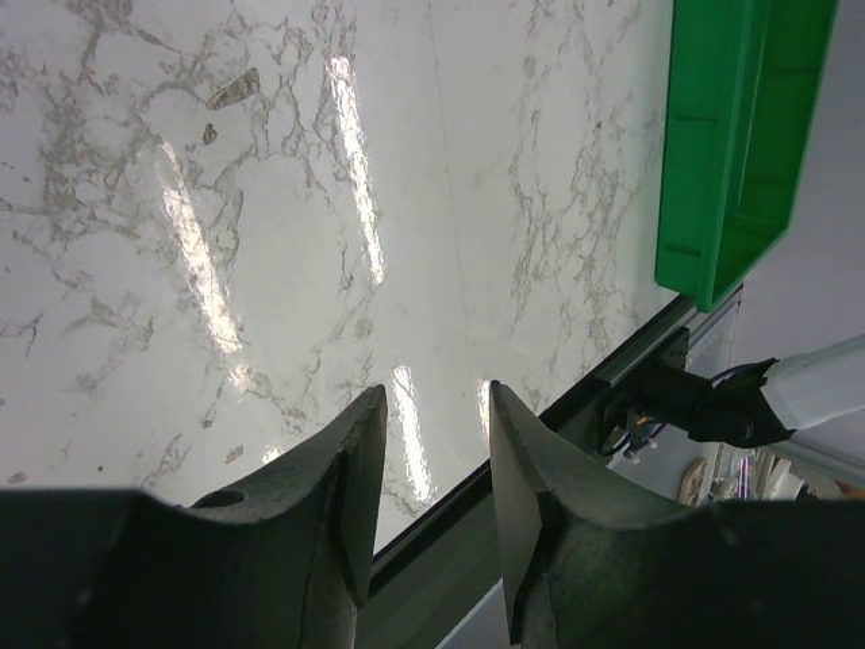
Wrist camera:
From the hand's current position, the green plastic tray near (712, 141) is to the right.
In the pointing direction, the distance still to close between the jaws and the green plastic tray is 33 cm.
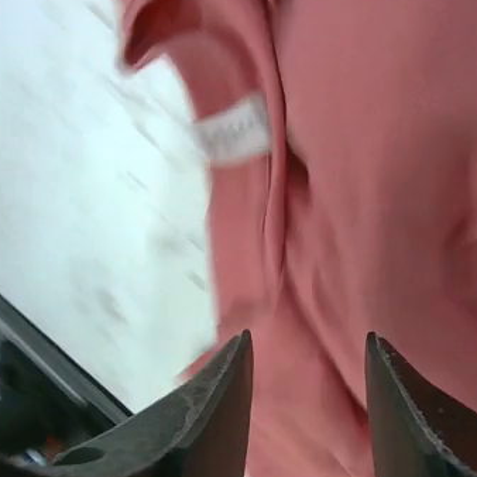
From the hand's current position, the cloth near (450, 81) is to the right.
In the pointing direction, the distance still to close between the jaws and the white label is 16 cm.
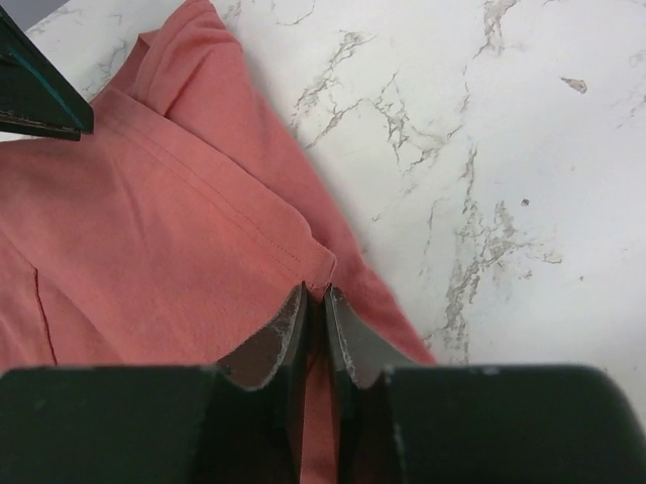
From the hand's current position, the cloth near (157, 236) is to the left.
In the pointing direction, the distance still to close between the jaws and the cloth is 4 cm.
